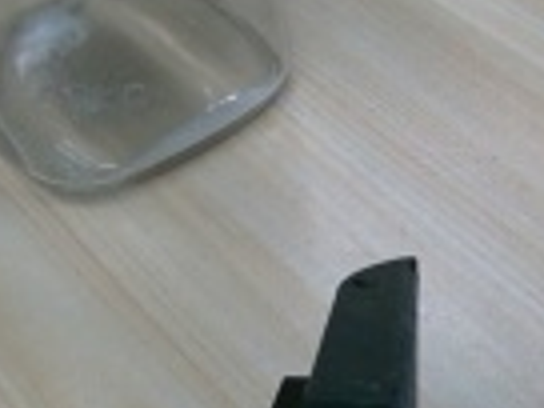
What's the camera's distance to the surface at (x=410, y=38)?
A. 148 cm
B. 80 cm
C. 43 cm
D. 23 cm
D.
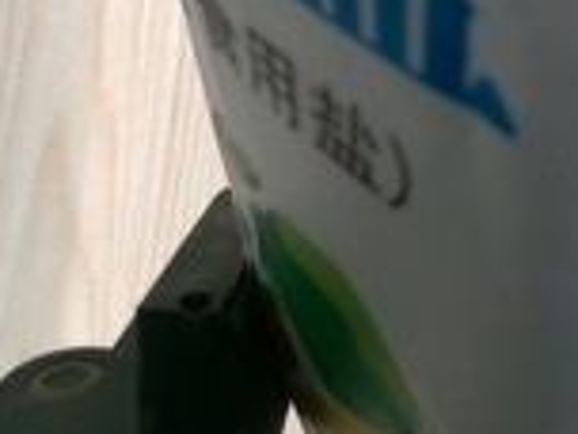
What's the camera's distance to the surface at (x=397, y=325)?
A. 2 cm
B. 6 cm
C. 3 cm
B.
